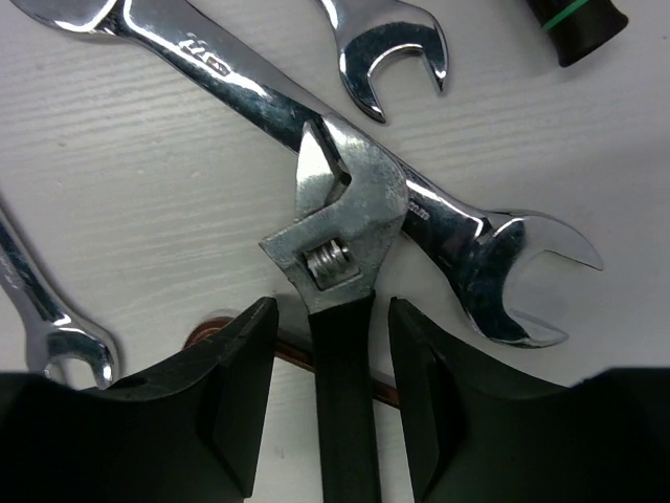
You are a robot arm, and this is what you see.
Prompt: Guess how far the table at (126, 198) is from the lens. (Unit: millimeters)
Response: Somewhere near 144 mm.

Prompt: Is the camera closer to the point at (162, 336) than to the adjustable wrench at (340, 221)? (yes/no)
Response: no

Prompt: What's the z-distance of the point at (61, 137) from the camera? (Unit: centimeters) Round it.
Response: Depth: 14 cm.

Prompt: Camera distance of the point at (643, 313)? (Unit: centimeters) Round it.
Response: Estimated at 14 cm.

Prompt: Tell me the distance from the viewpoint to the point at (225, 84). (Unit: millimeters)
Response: It's about 131 mm away.

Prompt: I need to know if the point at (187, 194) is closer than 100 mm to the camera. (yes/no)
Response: no

